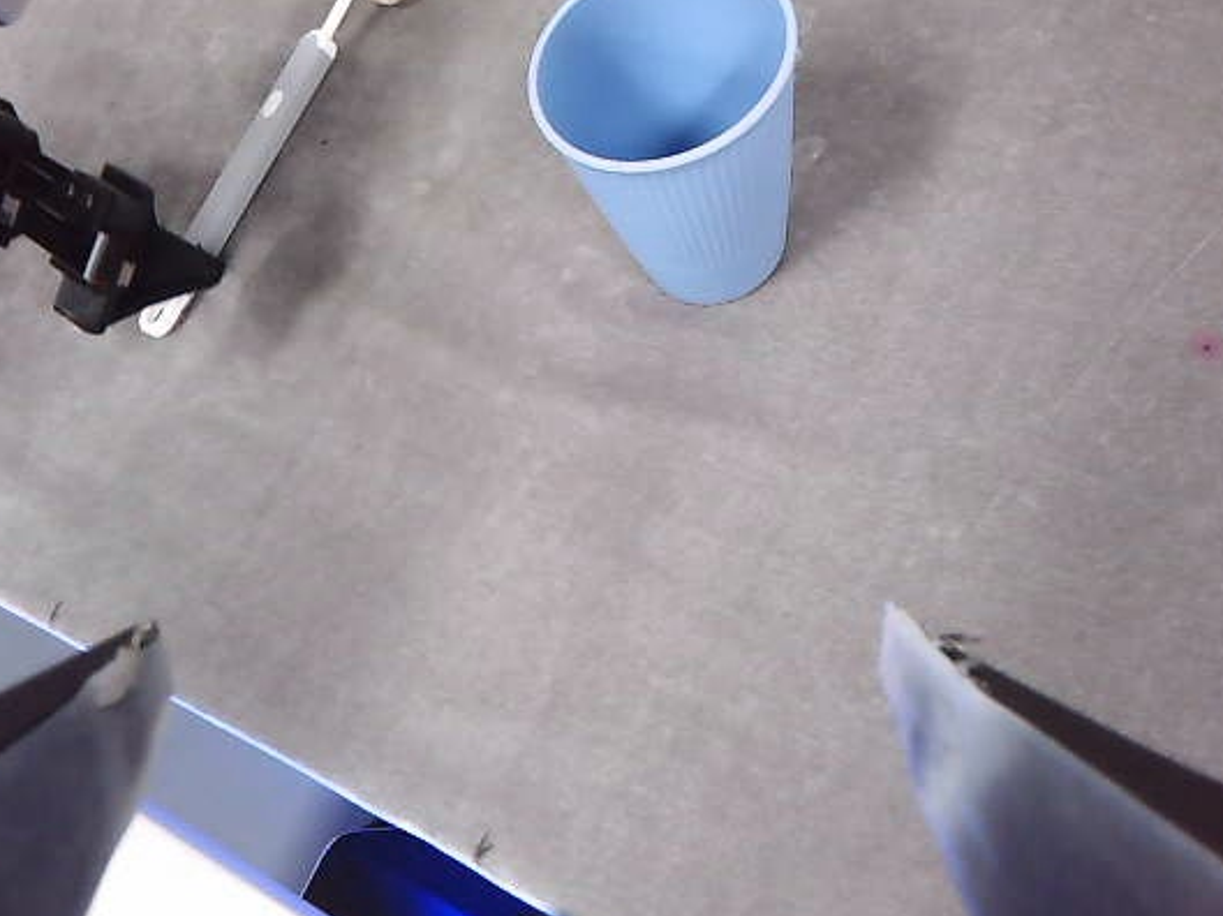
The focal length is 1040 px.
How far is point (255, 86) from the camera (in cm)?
51.4
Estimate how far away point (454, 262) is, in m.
0.442
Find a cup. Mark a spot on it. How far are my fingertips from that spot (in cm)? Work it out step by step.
Where the fingertips would meet: pixel (535, 651), depth ≈ 13.4 cm
Cup: pixel (664, 70), depth ≈ 36.8 cm
Ahead = object depth − fingertip depth = 36.8 − 13.4 = 23.4 cm
Right of the fingertips ≈ 4.5 cm
Down from the fingertips ≈ -16.0 cm
Distance = √(ahead² + right² + down²) = √(23.4² + 4.5² + (-16.0)²) = 28.7 cm
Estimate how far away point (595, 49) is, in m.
0.345
